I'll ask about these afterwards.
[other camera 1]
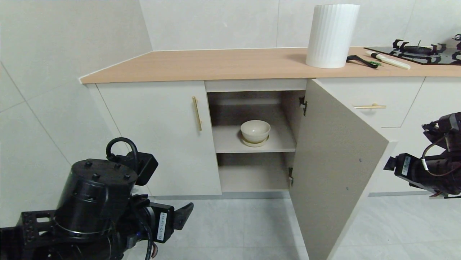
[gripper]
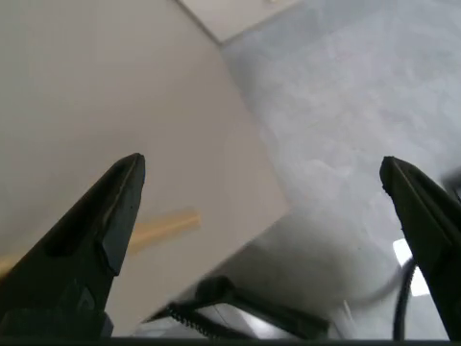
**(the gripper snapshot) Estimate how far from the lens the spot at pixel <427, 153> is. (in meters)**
0.658 metres

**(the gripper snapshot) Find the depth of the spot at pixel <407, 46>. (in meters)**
0.665 metres

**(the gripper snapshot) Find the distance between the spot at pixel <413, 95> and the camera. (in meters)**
0.665 metres

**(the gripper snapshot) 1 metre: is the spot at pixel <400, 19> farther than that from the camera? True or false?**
false

